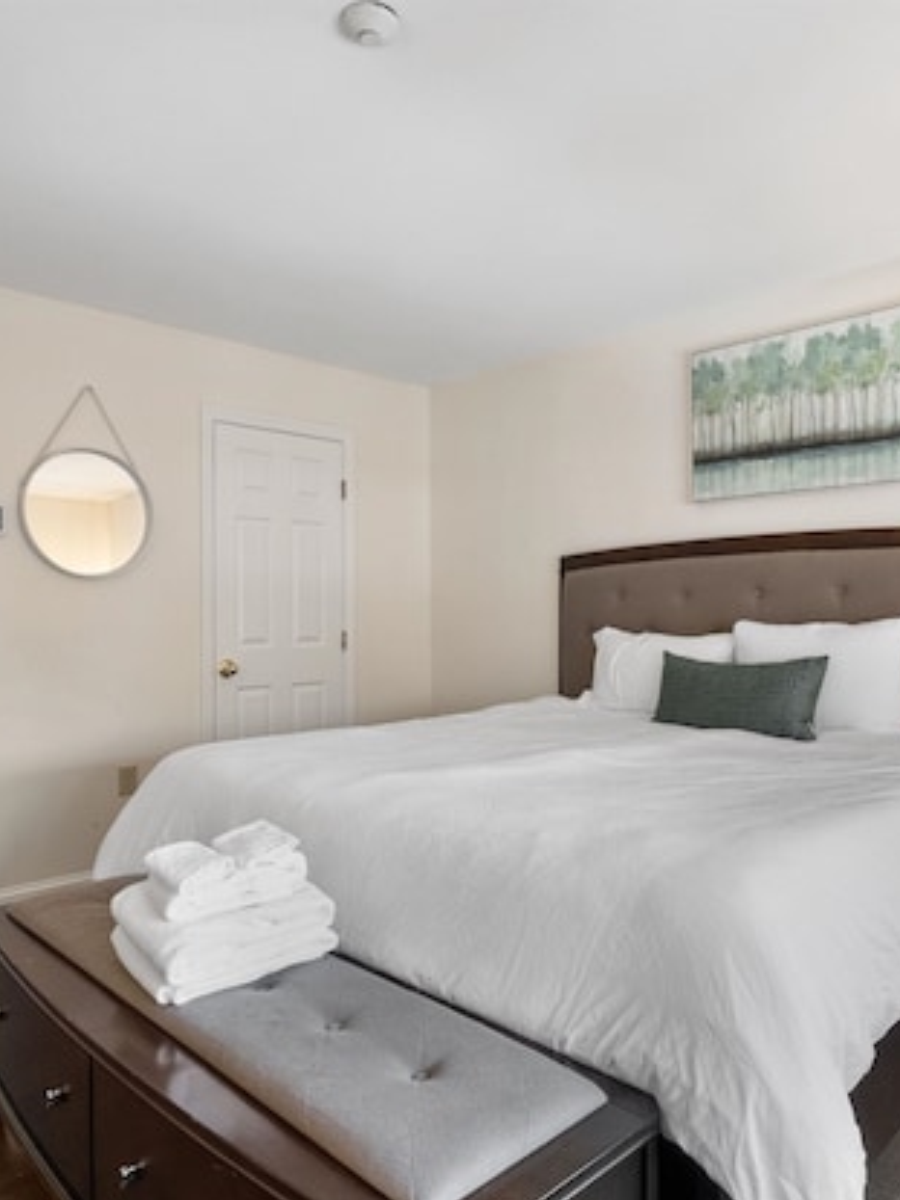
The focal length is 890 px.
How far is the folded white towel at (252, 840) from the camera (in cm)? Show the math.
Endpoints: (213, 846), (300, 840)
Physical size ≈ 16.5 cm
Size in the image = √((300 − 213)² + (846 − 840)²) = 87 px
Distance = focal length × physical size / size in the image = 890 × 16.5 / 87 = 168.8 cm
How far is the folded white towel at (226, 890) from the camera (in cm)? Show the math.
Endpoints: (147, 894), (307, 864)
Physical size ≈ 29.5 cm
Size in the image = √((307 − 147)² + (894 − 864)²) = 163 px
Distance = focal length × physical size / size in the image = 890 × 29.5 / 163 = 161.1 cm
